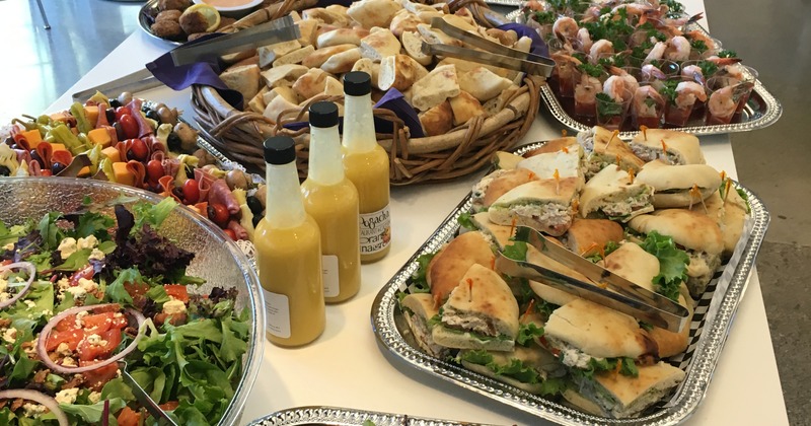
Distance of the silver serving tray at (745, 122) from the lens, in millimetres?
1383 mm
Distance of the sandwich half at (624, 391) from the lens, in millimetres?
916 mm
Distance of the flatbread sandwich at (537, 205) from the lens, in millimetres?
1073 mm
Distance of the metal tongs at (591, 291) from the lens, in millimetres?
960 mm
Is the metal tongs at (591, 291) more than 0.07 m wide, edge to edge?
No
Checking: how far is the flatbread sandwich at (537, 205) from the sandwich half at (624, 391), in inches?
9.0 in
